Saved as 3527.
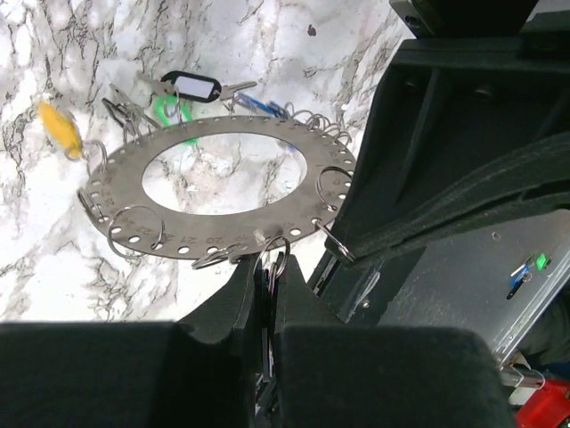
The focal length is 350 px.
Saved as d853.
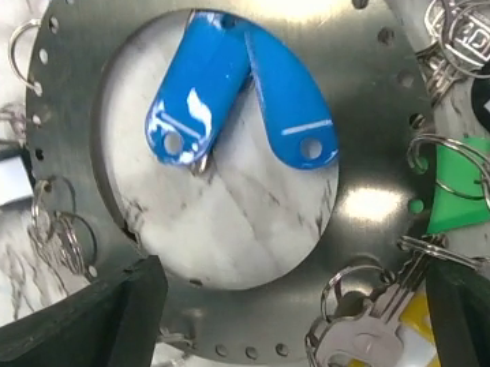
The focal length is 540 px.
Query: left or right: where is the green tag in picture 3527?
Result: left
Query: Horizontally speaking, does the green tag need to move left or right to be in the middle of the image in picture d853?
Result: left
